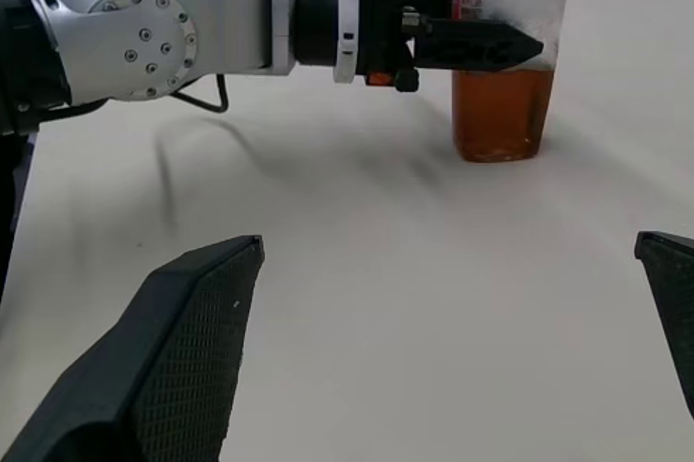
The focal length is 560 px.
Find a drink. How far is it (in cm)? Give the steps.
Location: (497, 108)
Edge pixels: (453, 116), (545, 116)
Apparent size = 545 - 453 = 92 px
Real size ≈ 5.7 cm
Distance from the camera = focal length × real size / apparent size = 560 × 5.7 / 92 = 34.7 cm
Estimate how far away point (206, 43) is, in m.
0.294
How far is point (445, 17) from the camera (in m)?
0.319
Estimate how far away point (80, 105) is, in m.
0.287
